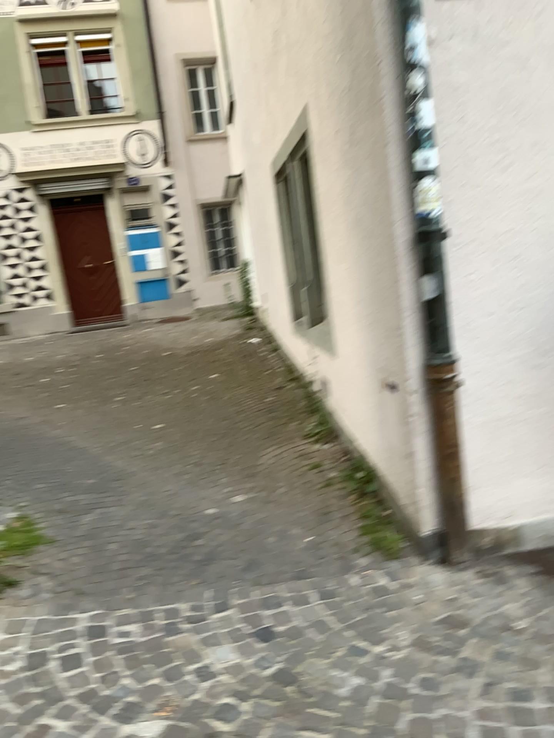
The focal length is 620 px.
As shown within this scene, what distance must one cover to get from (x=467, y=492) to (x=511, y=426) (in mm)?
358

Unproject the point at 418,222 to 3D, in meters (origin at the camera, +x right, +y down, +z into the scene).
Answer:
(0.57, -0.59, 2.52)

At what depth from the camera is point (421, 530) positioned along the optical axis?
2.86 meters

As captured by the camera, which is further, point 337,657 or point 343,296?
point 343,296

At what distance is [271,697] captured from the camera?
6.50 feet

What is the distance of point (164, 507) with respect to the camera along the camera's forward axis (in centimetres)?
361

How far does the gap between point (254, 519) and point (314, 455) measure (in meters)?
0.99

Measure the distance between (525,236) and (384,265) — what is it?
2.01 feet

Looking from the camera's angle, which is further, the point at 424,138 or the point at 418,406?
the point at 418,406

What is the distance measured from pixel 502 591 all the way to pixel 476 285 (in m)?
1.27

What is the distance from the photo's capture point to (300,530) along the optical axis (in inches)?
125

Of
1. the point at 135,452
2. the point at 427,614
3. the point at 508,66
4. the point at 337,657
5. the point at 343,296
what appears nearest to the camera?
the point at 337,657

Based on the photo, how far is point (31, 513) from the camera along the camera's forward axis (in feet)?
11.8

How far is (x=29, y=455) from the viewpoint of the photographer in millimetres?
4793

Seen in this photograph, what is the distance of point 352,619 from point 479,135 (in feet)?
6.65

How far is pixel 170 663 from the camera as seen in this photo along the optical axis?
2182 mm

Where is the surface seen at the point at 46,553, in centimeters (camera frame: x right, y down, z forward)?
(-114, 92, 305)

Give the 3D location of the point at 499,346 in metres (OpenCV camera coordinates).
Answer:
(0.97, -0.09, 2.72)

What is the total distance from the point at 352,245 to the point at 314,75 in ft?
3.84

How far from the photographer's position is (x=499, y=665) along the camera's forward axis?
2061 mm

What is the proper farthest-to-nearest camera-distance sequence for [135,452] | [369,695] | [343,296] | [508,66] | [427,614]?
[135,452]
[343,296]
[508,66]
[427,614]
[369,695]

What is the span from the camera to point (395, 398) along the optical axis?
2.97 m
